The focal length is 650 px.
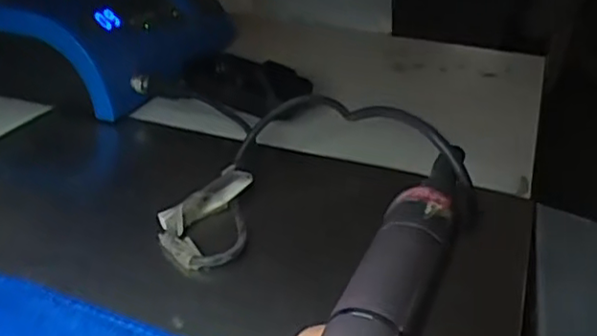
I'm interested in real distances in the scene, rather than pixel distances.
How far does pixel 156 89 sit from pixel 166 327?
244mm

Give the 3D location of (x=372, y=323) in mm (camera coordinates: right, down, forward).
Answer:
(21, 44, 187)

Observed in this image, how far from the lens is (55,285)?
324 mm

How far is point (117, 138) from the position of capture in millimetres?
491

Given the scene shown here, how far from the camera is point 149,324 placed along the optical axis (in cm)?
30.0

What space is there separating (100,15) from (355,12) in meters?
0.326

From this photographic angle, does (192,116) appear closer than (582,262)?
No

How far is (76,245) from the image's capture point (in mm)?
355

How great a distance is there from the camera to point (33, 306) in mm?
308

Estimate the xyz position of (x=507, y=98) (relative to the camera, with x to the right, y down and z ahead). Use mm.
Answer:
(215, -72, 676)

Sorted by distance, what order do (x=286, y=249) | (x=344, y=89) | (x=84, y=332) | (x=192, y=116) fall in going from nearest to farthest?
(x=84, y=332), (x=286, y=249), (x=192, y=116), (x=344, y=89)

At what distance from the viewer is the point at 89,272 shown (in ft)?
1.094

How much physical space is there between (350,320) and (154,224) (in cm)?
20.2

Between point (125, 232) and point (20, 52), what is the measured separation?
0.202 meters

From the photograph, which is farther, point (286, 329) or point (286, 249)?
point (286, 249)

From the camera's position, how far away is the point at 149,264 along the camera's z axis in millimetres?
344

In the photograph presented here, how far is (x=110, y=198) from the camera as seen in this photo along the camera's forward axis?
1.316 ft

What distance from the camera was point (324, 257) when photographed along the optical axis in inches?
14.20

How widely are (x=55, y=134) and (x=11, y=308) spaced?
0.197m

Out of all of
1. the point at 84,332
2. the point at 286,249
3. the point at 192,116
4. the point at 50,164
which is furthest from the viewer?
the point at 192,116

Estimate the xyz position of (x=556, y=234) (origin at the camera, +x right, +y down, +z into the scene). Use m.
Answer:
(0.155, 0.040, 0.398)

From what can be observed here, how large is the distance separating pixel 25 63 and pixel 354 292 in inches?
15.08

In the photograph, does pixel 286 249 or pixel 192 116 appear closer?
pixel 286 249
